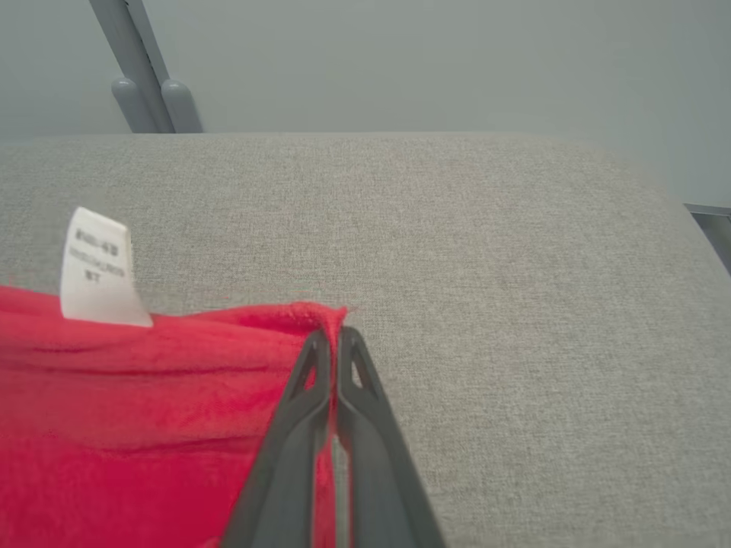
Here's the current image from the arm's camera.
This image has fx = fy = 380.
Q1. Q: distance between pixel (68, 465) and pixel (711, 115)? (Unit: mm) Roughly is fine.
A1. Between pixel (68, 465) and pixel (711, 115), the distance is 811 millimeters.

Q2. Tell me the distance between pixel (464, 310) and pixel (0, 109). (Unit: mm) Roughly is fine.
A2. The real-world distance between pixel (464, 310) and pixel (0, 109) is approximately 723 millimeters.

Q3. Determine whether pixel (137, 195) or pixel (68, 465) is closer to the camera.
A3. Between pixel (137, 195) and pixel (68, 465), the lens is nearest to pixel (68, 465).

Q4. Estimate the camera's range to pixel (0, 109). (Unit: mm) Roughly is fine.
A4. The camera sees pixel (0, 109) at a depth of 511 millimeters.

Q5. pixel (94, 489) further from lens than pixel (385, 259)
Reply YES or NO.
A5. NO

